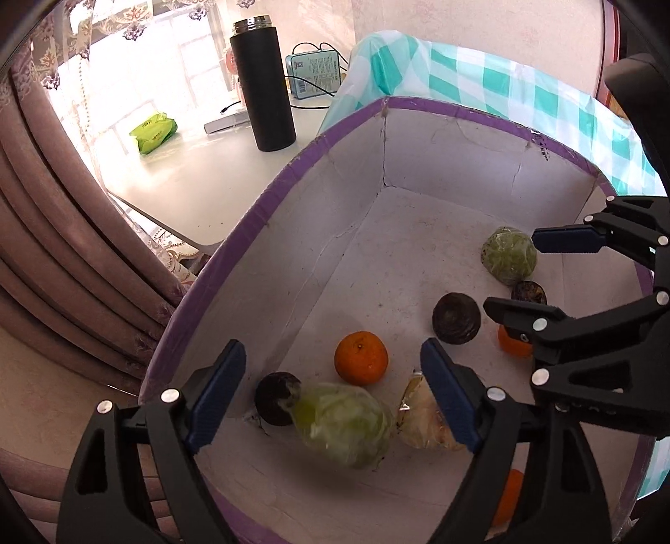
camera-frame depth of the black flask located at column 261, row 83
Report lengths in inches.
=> 10.7 inches
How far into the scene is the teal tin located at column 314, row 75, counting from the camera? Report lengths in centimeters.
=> 48.1 centimeters
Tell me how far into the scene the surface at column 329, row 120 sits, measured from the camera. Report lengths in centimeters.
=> 21.4 centimeters
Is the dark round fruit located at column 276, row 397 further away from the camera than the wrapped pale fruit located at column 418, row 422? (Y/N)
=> Y
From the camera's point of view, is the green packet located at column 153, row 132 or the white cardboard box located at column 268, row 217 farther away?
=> the green packet
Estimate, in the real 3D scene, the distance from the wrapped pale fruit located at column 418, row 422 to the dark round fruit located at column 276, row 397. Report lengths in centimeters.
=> 9.5 centimeters
